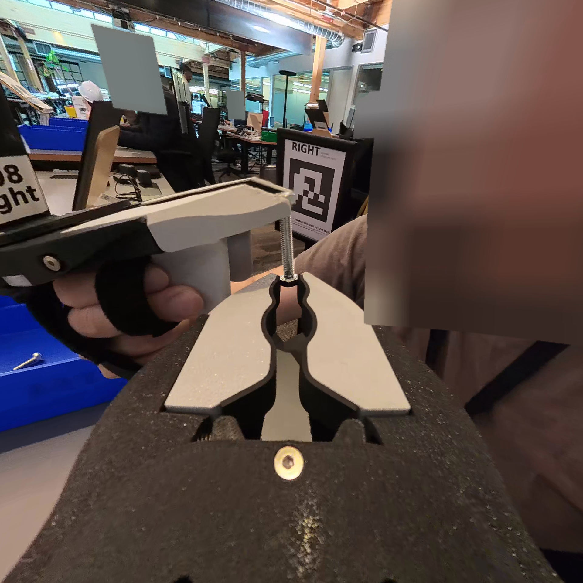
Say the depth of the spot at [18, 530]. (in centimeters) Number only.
22.5
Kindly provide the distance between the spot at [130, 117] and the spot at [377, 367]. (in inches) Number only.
89.8
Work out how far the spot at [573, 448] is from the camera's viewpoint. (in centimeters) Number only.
20.4
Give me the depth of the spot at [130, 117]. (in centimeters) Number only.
165.8
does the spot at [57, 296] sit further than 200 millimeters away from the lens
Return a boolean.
false
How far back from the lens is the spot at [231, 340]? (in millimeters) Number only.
83
